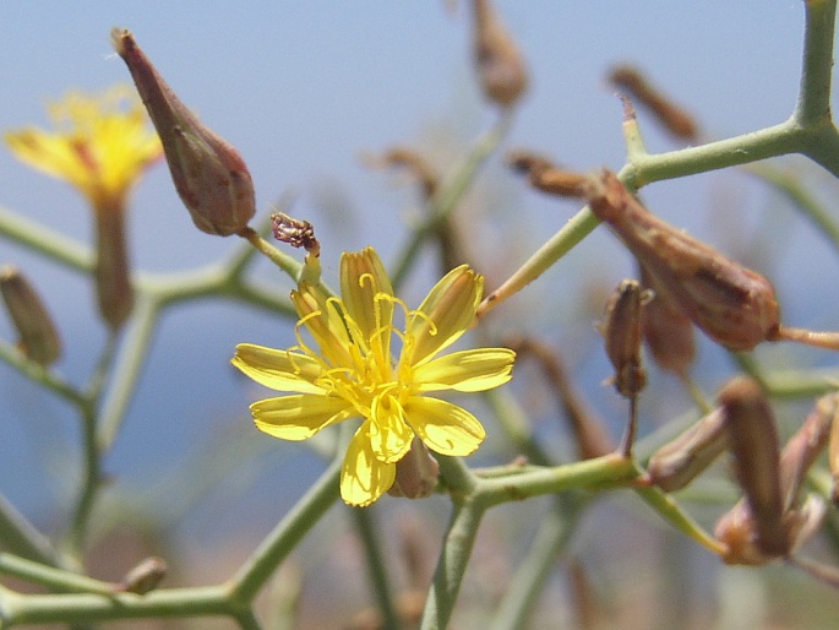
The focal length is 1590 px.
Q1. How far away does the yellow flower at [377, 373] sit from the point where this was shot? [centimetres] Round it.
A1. 8 centimeters

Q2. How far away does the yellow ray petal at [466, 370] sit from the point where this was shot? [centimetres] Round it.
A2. 8 centimeters

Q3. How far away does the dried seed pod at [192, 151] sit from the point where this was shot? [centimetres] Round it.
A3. 8 centimeters

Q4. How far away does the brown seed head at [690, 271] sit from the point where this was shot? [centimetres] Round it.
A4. 7 centimeters

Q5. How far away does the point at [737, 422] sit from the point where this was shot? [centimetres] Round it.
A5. 7 centimeters

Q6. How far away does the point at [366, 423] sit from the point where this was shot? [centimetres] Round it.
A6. 8 centimeters

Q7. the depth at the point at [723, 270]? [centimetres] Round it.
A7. 7 centimeters

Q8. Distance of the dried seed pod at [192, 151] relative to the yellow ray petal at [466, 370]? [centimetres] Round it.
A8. 2 centimeters

